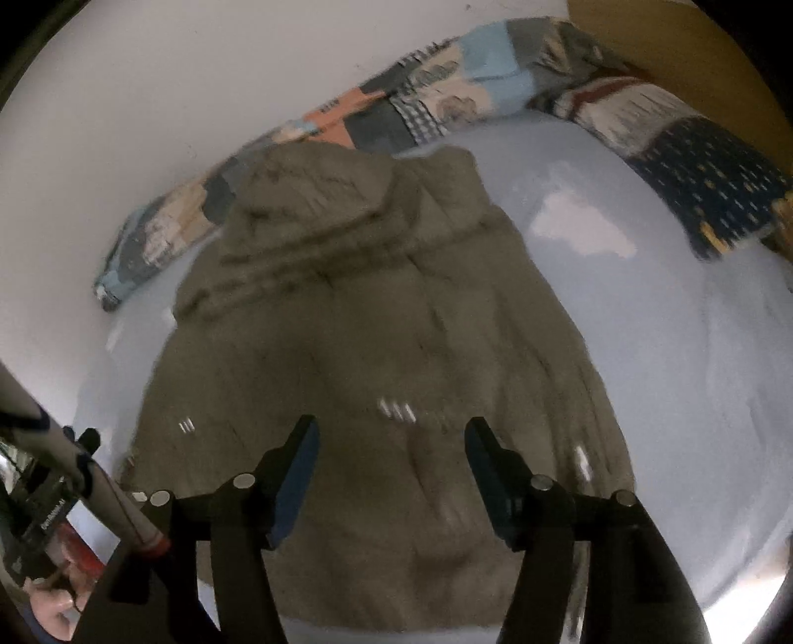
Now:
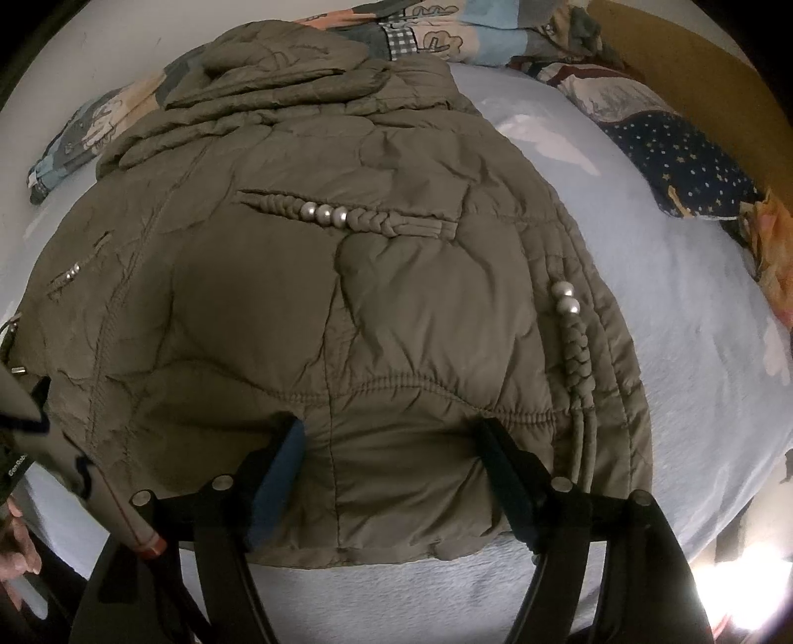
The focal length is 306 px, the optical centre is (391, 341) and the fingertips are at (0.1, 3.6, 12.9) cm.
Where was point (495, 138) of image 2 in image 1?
[528, 280]
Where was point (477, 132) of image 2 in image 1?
[512, 276]
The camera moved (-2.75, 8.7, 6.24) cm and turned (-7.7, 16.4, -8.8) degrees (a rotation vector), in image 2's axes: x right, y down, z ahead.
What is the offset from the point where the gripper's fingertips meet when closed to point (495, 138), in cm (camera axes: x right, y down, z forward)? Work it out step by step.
In image 1: (528, 280)
Lens distortion: too large to triangulate
Depth by eye ≈ 20.2 cm
Right of the camera ≈ 8.7 cm
Down from the camera ≈ -16.8 cm
Offset = (right, down, depth) - fingertips = (8.7, -16.8, 20.2) - (0.1, 3.6, 12.9) = (8.6, -20.4, 7.3) cm
Between the fingers? no
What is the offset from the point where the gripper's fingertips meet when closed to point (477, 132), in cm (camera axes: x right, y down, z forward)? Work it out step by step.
In image 1: (512, 276)
Lens distortion: too large to triangulate
Depth by eye ≈ 20.5 cm
Right of the camera ≈ 7.2 cm
Down from the camera ≈ -17.5 cm
Offset = (right, down, depth) - fingertips = (7.2, -17.5, 20.5) - (0.1, 3.6, 12.9) = (7.1, -21.1, 7.6) cm
Between the fingers? no
